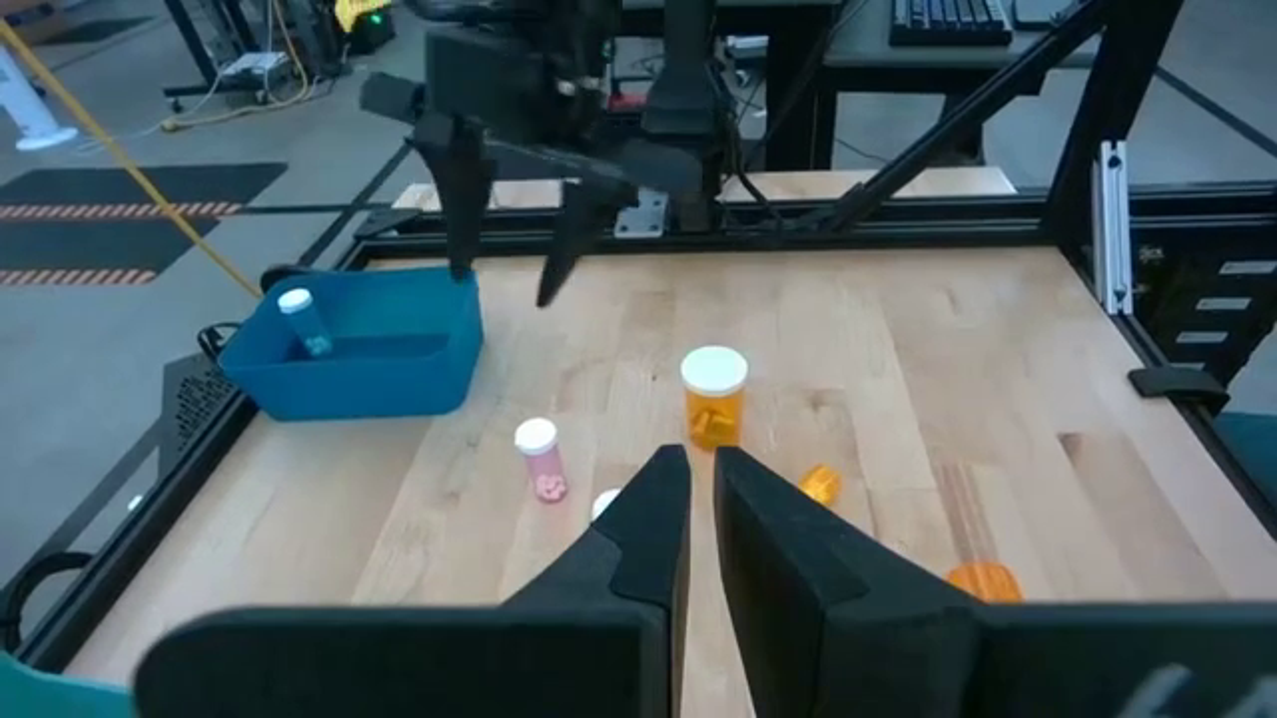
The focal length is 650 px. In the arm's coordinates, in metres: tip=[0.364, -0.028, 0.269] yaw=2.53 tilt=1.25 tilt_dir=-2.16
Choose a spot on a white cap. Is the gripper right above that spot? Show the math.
White cap: pixel (715, 367)
Where the gripper would land: below the image
Offset right in the image ≈ 0.024 m
Offset up in the image ≈ 0.272 m
Image right, in the arm's axes = (cos(yaw), sin(yaw)) = (cos(2.53), sin(2.53)) = (-0.819, 0.574)
Image up, in the arm's axes = (-sin(yaw), cos(yaw)) = (-0.574, -0.819)
Move = offset right × image right + offset up × image up = 0.024 × (-0.819, 0.574) + 0.272 × (-0.574, -0.819) = (-0.176, -0.209) m
Goal = tip + move = (0.364, -0.028) + (-0.176, -0.209) = (0.188, -0.237) m
Length of the move = √((-0.176)² + (-0.209)²) = 0.273 m
Lined up (within 0.02 m)? 0.273 ≥ 0.02, so no
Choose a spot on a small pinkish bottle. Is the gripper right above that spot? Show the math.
Small pinkish bottle: pixel (533, 435)
Where the gripper would land: below the image
Offset right in the image ≈ -0.096 m
Offset up in the image ≈ 0.222 m
Image right, in the arm's axes = (cos(yaw), sin(yaw)) = (cos(2.53), sin(2.53)) = (-0.819, 0.574)
Image up, in the arm's axes = (-sin(yaw), cos(yaw)) = (-0.574, -0.819)
Move = offset right × image right + offset up × image up = -0.096 × (-0.819, 0.574) + 0.222 × (-0.574, -0.819) = (-0.049, -0.237) m
Goal = tip + move = (0.364, -0.028) + (-0.049, -0.237) = (0.315, -0.265) m
Length of the move = √((-0.049)² + (-0.237)²) = 0.242 m
Lined up (within 0.02 m)? 0.242 ≥ 0.02, so no
